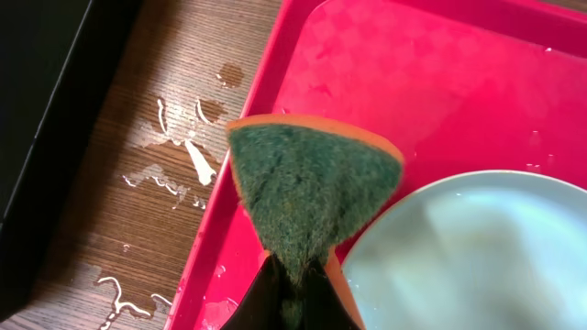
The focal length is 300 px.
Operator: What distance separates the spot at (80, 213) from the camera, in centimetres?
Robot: approximately 18.6 centimetres
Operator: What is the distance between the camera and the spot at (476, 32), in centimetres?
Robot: approximately 18.1 centimetres
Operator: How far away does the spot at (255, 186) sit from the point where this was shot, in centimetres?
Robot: approximately 8.8 centimetres
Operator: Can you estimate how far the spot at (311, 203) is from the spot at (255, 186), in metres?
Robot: approximately 0.017 metres
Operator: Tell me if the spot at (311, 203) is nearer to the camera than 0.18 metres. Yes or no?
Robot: yes
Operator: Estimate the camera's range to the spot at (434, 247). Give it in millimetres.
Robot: approximately 171 millimetres
